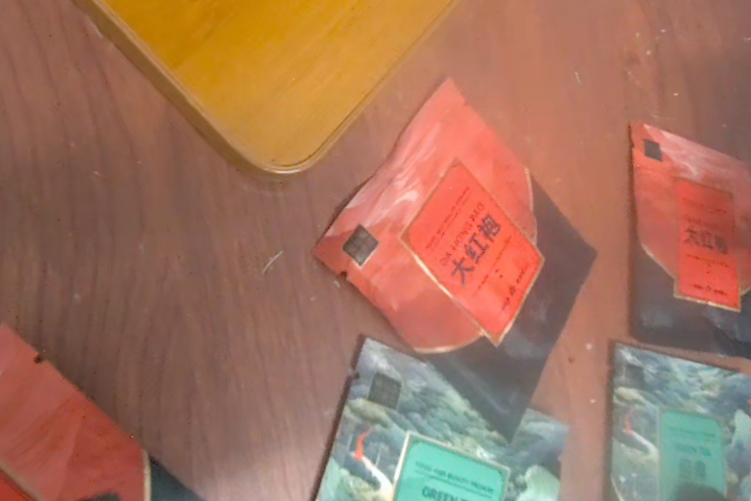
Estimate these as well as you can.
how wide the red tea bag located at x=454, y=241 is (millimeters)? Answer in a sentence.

To fit around the red tea bag located at x=454, y=241, the fingers should spread 88 millimeters.

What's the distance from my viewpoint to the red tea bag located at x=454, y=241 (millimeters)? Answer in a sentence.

The depth of the red tea bag located at x=454, y=241 is 208 millimeters.

